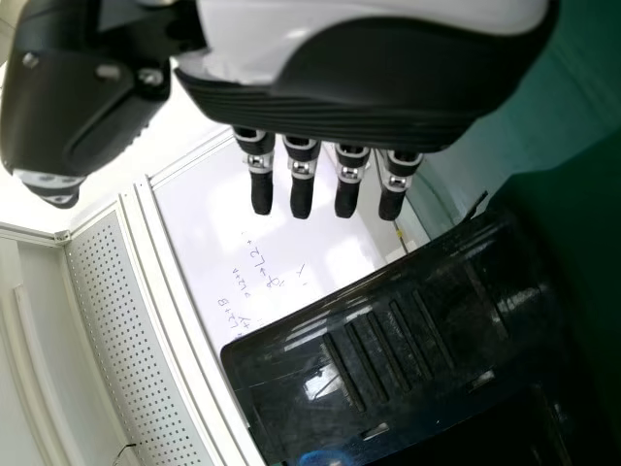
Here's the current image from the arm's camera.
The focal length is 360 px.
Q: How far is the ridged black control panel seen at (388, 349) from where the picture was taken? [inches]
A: It's 10.2 inches away.
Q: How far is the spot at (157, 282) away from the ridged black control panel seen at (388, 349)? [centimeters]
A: The distance is about 73.6 centimeters.
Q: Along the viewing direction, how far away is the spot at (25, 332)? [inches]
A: The spot at (25, 332) sits about 25.6 inches away.
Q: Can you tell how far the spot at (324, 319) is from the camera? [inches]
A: Approximately 10.8 inches.
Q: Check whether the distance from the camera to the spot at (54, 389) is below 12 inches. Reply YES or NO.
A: NO.
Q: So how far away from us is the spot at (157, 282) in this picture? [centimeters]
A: Maybe 81.9 centimeters.
